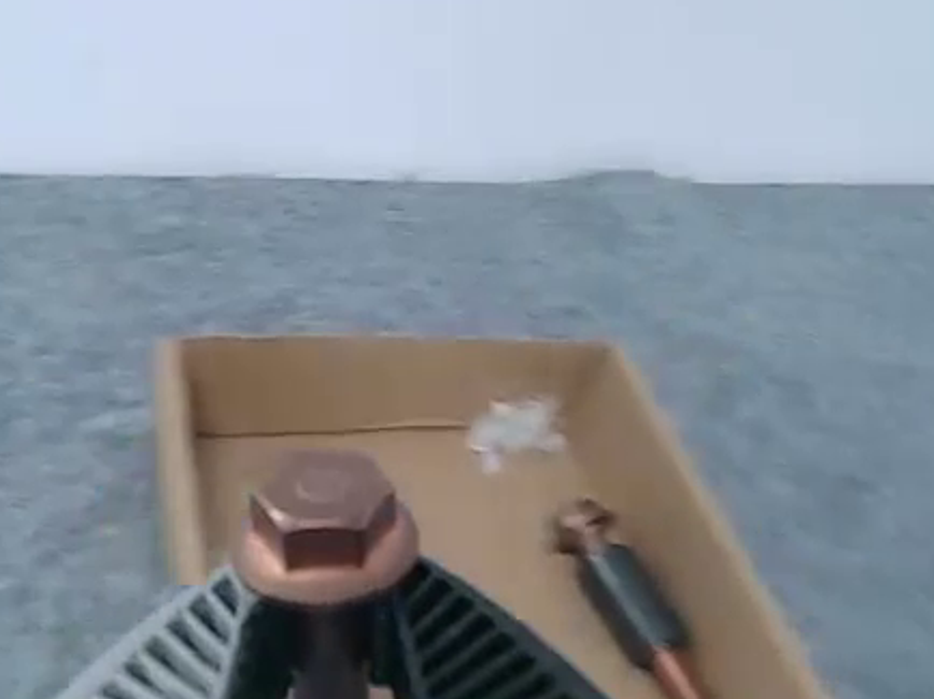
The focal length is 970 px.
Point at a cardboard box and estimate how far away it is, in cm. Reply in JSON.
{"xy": [237, 398], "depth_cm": 30.4}
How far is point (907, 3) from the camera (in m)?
0.468
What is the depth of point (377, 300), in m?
0.387
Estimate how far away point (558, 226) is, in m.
0.452
